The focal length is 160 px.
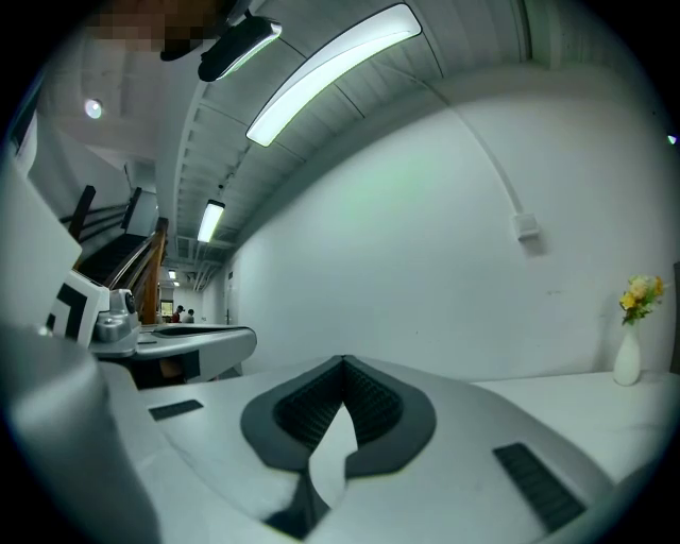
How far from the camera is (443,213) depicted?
627mm

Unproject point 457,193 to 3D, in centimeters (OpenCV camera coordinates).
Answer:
(51.8, -36.9, 58.8)

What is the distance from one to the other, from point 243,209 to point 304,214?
4.769 ft

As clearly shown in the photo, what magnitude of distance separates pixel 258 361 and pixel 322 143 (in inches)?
97.25

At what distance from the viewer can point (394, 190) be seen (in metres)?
0.797

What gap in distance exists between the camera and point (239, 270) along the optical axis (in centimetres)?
237.3

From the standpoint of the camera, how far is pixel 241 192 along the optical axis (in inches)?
69.31

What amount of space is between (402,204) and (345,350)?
0.862 meters

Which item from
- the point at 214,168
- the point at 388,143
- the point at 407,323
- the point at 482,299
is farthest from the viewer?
the point at 214,168

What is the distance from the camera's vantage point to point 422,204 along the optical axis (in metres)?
0.695

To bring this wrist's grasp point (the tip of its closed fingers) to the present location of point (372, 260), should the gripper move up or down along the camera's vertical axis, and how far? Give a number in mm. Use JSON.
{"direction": "up", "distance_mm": 132}

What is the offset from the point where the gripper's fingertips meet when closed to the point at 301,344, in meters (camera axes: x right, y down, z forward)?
(-0.311, 0.481, 1.056)

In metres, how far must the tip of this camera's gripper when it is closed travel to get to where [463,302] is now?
0.656

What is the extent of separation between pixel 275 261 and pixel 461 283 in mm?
1534

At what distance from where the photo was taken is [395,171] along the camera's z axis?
2.627 feet

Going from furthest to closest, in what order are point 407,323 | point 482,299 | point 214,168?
1. point 214,168
2. point 407,323
3. point 482,299

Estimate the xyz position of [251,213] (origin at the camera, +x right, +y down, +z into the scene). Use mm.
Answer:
(-1410, -969, 2197)

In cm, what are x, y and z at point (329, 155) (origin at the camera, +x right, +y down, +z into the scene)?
(-11.1, -105.1, 121.3)

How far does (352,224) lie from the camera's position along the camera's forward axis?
3.166ft

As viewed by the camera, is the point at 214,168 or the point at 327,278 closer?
the point at 327,278

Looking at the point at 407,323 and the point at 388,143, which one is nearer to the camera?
the point at 407,323

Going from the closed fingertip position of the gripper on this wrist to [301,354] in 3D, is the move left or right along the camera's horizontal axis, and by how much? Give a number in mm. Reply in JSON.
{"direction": "left", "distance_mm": 313}

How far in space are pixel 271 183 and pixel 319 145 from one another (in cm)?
77.1

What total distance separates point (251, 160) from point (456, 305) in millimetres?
2087

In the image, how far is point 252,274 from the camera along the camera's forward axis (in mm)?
1953

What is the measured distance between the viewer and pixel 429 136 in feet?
2.204

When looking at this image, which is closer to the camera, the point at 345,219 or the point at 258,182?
the point at 345,219
